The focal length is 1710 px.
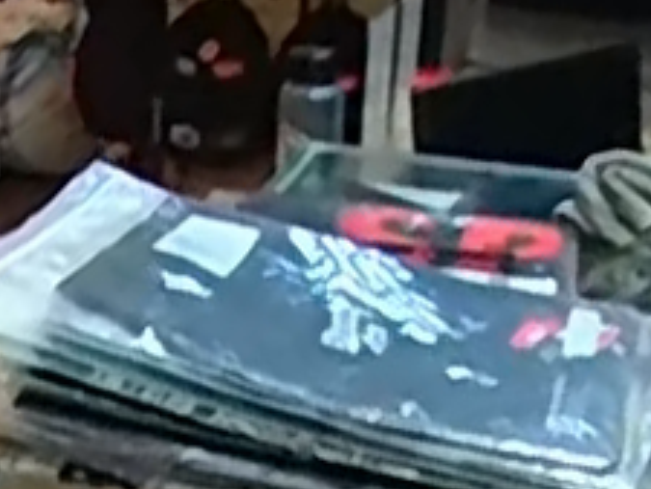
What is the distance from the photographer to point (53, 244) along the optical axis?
965 millimetres

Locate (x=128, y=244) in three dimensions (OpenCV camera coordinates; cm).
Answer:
(-11.0, 0.0, 95.6)

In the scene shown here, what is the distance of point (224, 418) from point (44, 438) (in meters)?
0.119

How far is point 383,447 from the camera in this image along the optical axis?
0.823m

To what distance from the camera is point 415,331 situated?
0.973 meters

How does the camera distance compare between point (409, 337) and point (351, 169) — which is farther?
point (351, 169)

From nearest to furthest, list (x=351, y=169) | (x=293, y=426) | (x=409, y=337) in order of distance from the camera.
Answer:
(x=293, y=426)
(x=409, y=337)
(x=351, y=169)

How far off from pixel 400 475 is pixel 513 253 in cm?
54.2

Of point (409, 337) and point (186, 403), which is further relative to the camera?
point (409, 337)

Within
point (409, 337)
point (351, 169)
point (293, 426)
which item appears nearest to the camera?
point (293, 426)

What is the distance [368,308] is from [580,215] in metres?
0.504

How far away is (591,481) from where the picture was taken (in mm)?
800

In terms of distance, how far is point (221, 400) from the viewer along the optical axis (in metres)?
0.831

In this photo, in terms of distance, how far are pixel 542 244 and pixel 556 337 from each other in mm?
376

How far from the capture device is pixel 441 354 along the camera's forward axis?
940mm

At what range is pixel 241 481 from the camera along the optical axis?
87.9 cm

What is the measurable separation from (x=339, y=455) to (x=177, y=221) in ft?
0.811

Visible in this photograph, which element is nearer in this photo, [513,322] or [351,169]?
[513,322]

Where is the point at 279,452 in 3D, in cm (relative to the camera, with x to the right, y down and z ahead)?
(-2.3, 10.4, 84.7)

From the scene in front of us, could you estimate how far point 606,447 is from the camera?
83.1 centimetres

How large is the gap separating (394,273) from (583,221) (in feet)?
1.480

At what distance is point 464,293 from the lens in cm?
103.6

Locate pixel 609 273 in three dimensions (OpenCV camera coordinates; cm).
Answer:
(23.9, 2.5, 144.8)
